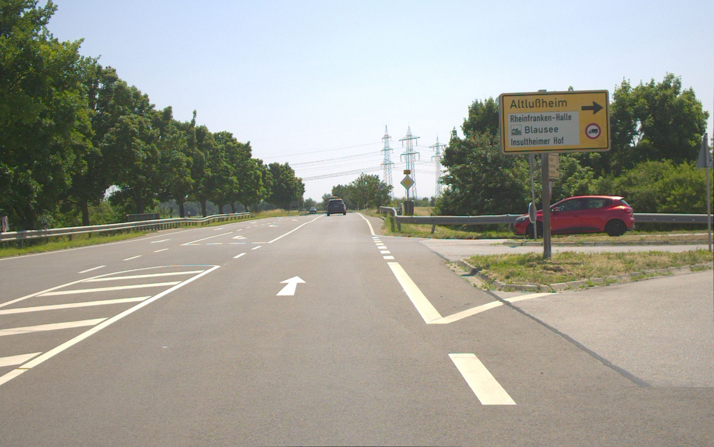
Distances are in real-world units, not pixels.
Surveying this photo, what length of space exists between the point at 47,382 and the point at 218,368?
1.59 meters

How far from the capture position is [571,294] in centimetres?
1976

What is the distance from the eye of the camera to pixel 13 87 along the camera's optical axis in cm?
4489

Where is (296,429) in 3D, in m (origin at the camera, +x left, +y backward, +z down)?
(0.40, -8.69, 1.42)

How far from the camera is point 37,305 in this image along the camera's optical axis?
720 inches

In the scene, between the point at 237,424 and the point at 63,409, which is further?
the point at 63,409

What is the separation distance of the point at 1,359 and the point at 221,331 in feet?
10.5

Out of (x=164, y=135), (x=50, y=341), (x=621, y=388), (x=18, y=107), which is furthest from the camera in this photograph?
(x=164, y=135)

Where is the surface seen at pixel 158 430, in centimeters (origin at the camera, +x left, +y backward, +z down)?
(130, -849, 139)

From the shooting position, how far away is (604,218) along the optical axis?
1660 inches

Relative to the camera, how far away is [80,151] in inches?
1937

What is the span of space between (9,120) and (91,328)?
31.0 m

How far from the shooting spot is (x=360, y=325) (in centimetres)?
1525

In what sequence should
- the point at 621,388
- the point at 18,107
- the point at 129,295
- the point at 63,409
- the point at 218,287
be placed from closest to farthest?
the point at 63,409, the point at 621,388, the point at 129,295, the point at 218,287, the point at 18,107

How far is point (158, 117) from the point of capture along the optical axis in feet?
235

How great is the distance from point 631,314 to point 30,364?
8.29 metres

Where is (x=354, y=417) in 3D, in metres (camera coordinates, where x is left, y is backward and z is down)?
(0.00, -9.01, 1.39)

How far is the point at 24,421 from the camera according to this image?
346 inches

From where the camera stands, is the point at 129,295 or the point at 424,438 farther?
the point at 129,295

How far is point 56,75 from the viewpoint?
45121 mm

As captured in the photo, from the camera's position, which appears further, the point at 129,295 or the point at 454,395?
the point at 129,295

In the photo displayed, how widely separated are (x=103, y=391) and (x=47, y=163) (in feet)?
129

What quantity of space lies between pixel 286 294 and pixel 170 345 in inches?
260
